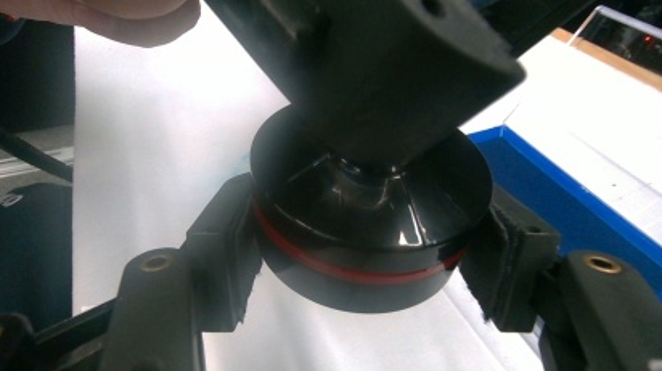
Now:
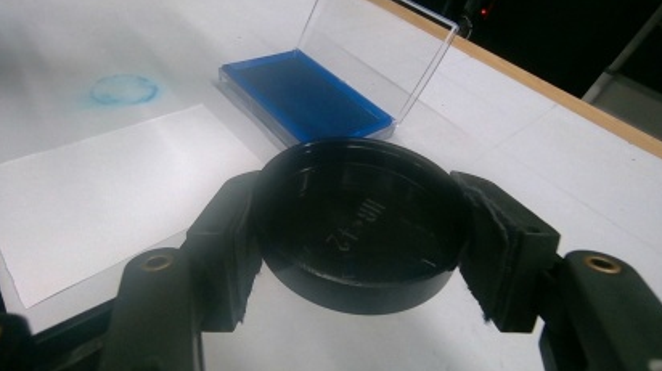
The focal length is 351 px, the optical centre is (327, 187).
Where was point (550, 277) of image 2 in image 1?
on the gripper
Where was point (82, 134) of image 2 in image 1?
hidden
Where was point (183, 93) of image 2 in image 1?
hidden
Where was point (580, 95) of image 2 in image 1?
out of view
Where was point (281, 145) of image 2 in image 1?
hidden
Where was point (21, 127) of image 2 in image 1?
[150, 233]
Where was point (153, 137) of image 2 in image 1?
hidden
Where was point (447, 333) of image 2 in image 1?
out of view
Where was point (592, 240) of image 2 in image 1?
out of view
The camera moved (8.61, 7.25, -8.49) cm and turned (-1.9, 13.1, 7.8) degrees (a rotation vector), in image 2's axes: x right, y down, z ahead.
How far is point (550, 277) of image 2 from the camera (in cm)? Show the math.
Same point in image 1: it moves with the camera, so can't triangulate
Depth ≈ 6.8 cm
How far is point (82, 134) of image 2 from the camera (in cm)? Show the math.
Same point in image 1: hidden, so can't triangulate
Depth ≈ 24.1 cm
